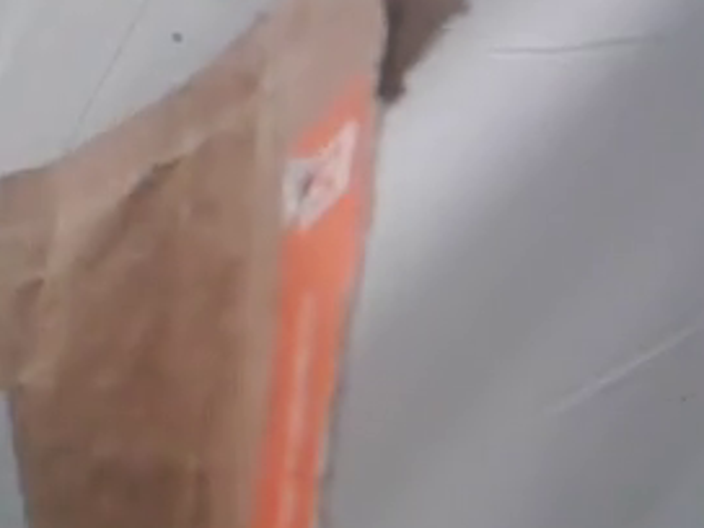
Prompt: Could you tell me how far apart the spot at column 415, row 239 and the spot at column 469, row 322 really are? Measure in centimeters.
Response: 5.2 centimeters

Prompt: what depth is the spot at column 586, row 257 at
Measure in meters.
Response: 0.639 meters

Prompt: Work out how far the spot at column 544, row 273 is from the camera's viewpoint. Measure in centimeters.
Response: 64.9 centimeters

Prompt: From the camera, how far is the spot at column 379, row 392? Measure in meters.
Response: 0.704 meters

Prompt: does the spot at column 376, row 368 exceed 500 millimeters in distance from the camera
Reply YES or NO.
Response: YES

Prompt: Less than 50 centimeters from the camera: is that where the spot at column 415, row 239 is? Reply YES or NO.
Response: NO

